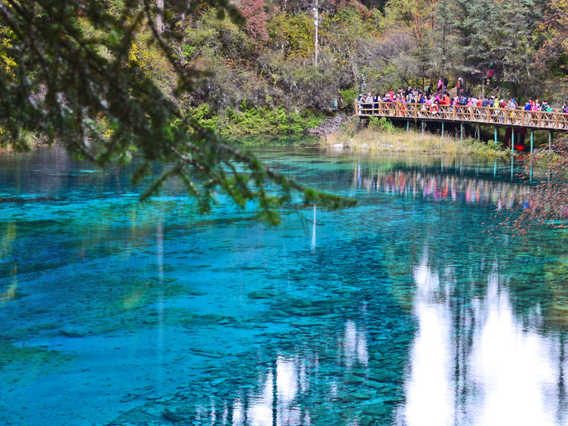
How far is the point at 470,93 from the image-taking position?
45.0 metres

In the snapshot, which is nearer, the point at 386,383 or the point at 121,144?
the point at 121,144

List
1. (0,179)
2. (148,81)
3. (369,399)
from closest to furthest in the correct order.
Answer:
(148,81)
(369,399)
(0,179)

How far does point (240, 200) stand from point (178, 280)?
29.6 ft

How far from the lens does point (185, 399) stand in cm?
865

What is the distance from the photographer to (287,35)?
5479 cm

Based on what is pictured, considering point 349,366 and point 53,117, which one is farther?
point 349,366

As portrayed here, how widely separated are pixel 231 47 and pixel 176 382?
4513 cm

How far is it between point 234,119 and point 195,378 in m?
42.4

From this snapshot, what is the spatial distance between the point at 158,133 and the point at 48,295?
8.51 meters

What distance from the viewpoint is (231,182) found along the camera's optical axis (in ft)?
15.8

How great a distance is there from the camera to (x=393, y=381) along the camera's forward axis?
919cm

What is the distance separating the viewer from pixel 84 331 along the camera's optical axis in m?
10.8

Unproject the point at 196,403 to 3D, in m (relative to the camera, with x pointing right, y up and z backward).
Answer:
(-1.00, -2.18, -8.56)

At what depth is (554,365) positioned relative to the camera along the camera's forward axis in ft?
31.9

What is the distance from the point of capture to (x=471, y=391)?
898cm

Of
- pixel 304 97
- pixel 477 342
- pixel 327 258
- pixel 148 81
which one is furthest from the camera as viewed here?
pixel 304 97

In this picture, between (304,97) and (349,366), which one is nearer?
(349,366)

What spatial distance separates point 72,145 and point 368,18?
181 ft

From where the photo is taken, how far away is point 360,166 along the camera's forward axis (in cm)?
3228

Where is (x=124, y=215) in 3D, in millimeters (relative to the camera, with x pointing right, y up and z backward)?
(-4286, -61, -20098)

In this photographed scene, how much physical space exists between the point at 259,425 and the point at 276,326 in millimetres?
3034

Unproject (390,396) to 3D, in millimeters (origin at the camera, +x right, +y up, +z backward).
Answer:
(1251, -2165, -8748)
